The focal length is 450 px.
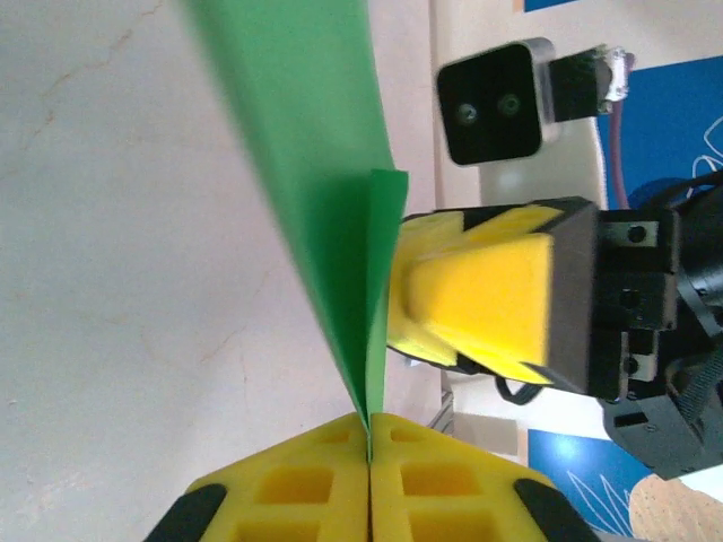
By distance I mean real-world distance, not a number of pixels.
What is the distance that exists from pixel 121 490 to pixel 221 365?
0.284ft

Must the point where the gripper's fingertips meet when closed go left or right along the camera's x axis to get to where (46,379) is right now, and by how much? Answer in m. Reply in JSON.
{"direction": "left", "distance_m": 0.139}

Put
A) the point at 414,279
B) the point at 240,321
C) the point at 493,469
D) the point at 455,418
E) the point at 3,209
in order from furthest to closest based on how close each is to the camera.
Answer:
the point at 455,418
the point at 240,321
the point at 3,209
the point at 414,279
the point at 493,469

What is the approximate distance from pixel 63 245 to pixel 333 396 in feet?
0.891

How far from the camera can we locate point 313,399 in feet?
1.249

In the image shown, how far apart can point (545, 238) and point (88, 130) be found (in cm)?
20.9

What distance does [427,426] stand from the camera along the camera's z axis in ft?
2.155

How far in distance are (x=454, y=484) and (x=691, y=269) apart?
18.2 cm

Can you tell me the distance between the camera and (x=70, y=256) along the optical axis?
7.92 inches

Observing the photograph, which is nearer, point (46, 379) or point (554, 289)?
point (554, 289)

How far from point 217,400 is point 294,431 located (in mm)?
95

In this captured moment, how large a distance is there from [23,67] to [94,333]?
0.119 meters

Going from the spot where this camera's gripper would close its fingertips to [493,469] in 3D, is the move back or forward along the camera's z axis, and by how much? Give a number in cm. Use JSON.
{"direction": "back", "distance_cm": 2.7}

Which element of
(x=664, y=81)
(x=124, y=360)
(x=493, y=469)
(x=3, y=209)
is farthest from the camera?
(x=664, y=81)

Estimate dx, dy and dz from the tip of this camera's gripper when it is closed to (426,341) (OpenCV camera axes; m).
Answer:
(0.019, -0.012, 0.047)

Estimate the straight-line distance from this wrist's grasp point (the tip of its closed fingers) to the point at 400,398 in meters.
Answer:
0.484

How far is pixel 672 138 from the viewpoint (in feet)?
1.970

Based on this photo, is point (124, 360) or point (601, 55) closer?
point (601, 55)

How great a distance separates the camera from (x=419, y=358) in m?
0.167

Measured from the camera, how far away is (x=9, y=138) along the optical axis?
180mm

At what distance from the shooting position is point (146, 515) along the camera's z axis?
235 millimetres

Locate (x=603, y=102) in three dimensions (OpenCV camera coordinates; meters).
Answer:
(0.088, -0.061, 0.160)

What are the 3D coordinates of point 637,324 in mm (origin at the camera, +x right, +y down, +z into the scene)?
(92, 18, 147)

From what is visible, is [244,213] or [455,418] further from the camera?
[455,418]

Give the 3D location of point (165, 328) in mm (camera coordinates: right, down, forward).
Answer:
(-110, 32, 247)

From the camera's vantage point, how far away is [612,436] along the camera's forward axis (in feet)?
0.778

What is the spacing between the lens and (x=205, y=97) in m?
0.272
